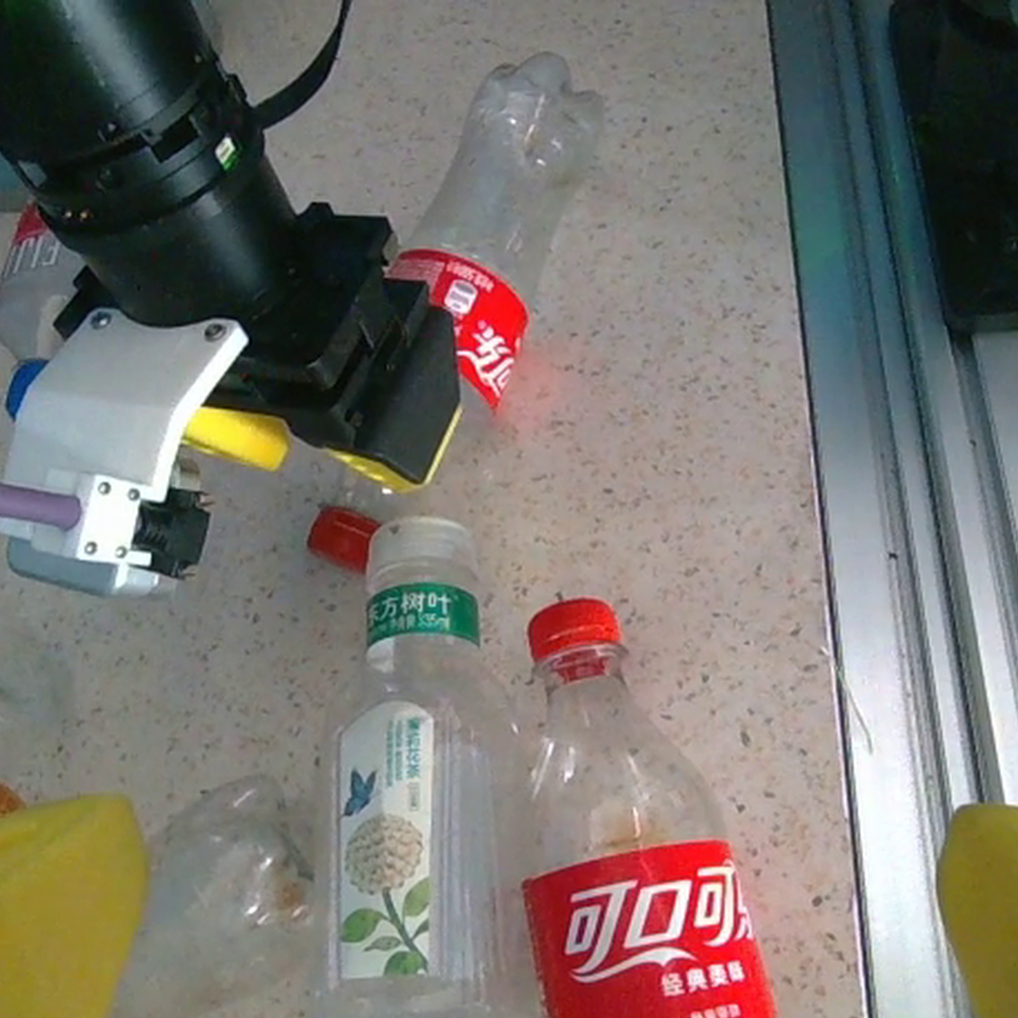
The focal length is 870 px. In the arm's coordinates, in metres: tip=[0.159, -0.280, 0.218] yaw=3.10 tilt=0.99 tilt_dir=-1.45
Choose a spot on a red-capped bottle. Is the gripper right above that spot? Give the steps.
Red-capped bottle: at (650, 967)
Going straight down, the gripper lands at: (680, 939)
Gap right in the image: about -0.008 m
Gap up in the image: about -0.006 m
Image right, in the arm's axes = (cos(yaw), sin(yaw)) = (cos(3.10), sin(3.10)) = (-0.999, 0.042)
Image up, in the arm's axes = (-sin(yaw), cos(yaw)) = (-0.042, -0.999)
Move = gap right * image right + gap up * image up = -0.008 * (-0.999, 0.042) + (-0.006) * (-0.042, -0.999) = (0.008, 0.006) m
Goal = tip + move = (0.159, -0.280) + (0.008, 0.006) = (0.167, -0.274) m
Length of the move = sqrt(0.008^2 + 0.006^2) = 0.010 m
Lined up (within 0.02 m)? 0.010 < 0.02, so yes
